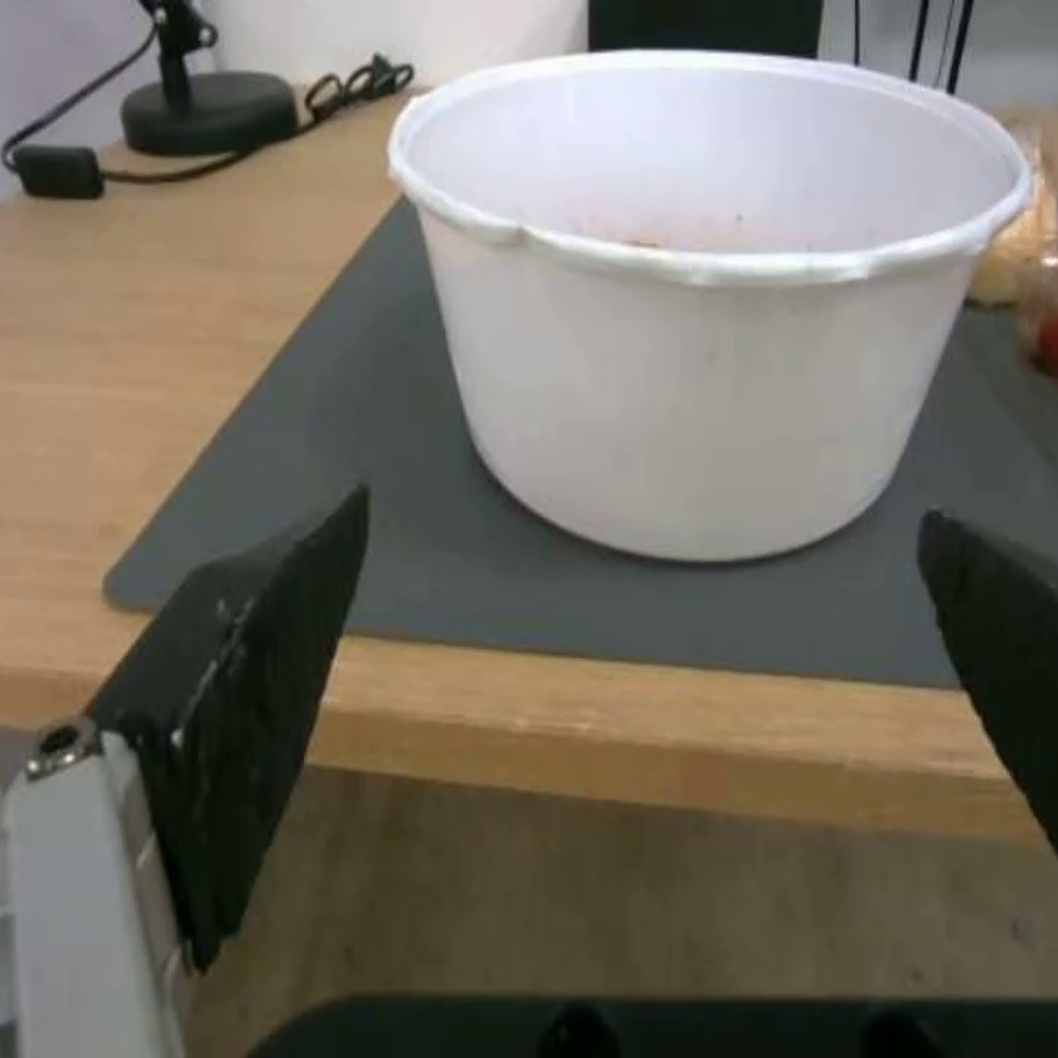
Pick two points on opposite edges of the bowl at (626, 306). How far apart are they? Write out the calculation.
Actual size ≈ 17.1 cm
Opposite edges: (440, 306), (961, 306)
Apparent size = 961 − 440 = 521 px
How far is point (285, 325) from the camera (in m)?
0.38
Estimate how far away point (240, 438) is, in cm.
30.4
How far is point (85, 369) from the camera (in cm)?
35.1
